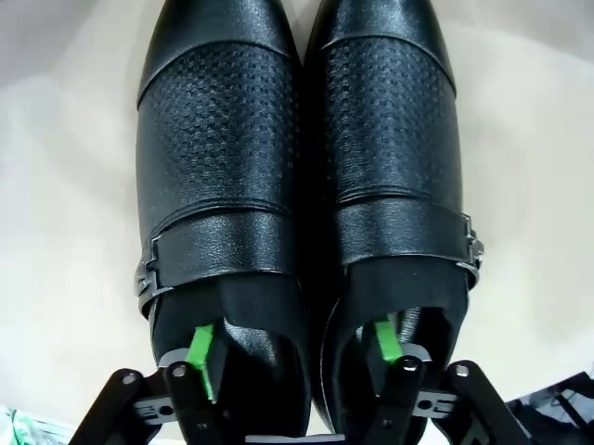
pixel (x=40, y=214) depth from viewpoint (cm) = 17.8
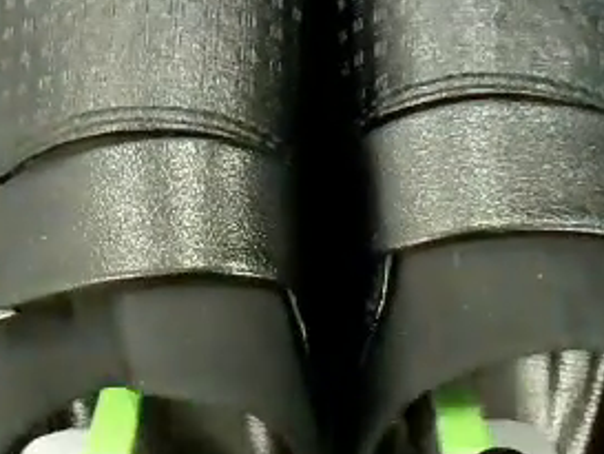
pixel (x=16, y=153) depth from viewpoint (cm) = 12.2
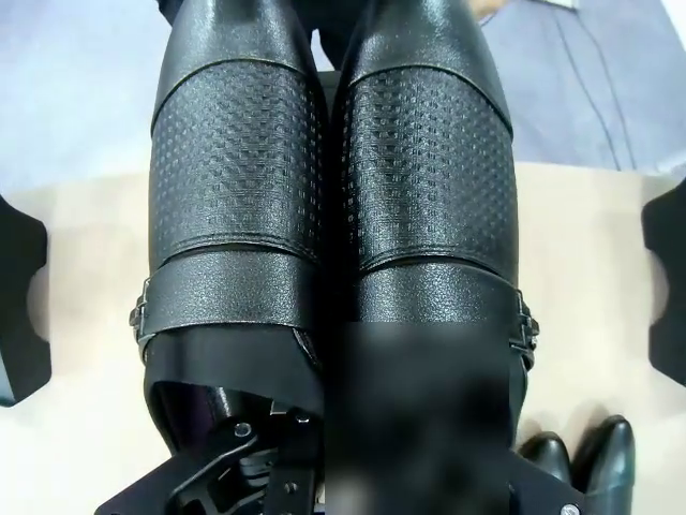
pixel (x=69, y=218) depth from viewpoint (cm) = 31.5
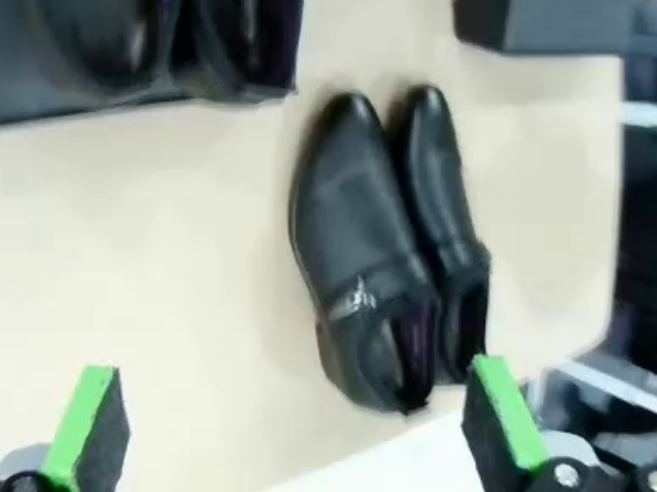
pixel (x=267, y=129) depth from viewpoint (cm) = 47.5
